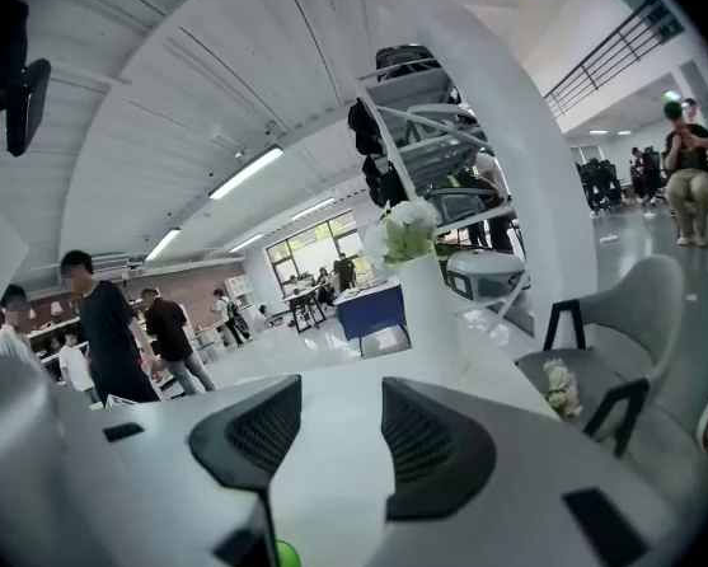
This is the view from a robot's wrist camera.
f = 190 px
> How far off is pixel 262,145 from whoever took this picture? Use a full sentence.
The range from the camera to pixel 262,145 is 82.2 inches.
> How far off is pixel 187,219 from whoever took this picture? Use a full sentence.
The range from the camera to pixel 187,219 is 98.7 inches.
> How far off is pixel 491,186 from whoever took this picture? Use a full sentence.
The range from the camera to pixel 491,186 is 31.3 inches.
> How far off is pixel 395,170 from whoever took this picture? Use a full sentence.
The range from the camera to pixel 395,170 is 33.2 inches.
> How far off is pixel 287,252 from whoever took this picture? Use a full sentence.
The range from the camera to pixel 287,252 is 186.4 inches.
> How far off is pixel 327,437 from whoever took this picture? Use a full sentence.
The range from the camera to pixel 327,437 is 10.9 inches.
